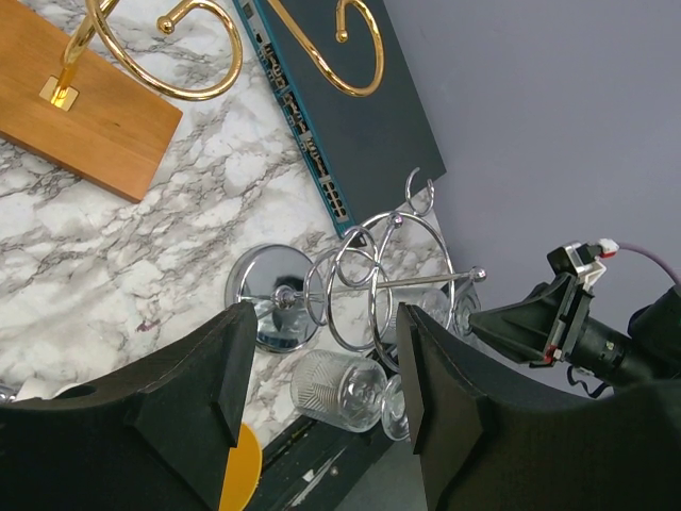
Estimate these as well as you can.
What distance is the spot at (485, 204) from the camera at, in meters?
0.801 meters
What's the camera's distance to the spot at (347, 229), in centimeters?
62.7 centimeters
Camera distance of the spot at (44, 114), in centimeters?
38.5 centimeters
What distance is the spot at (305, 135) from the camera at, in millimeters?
599 millimeters
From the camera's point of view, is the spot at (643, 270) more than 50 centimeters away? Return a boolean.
True
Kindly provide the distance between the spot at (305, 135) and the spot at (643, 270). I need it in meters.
0.583 meters
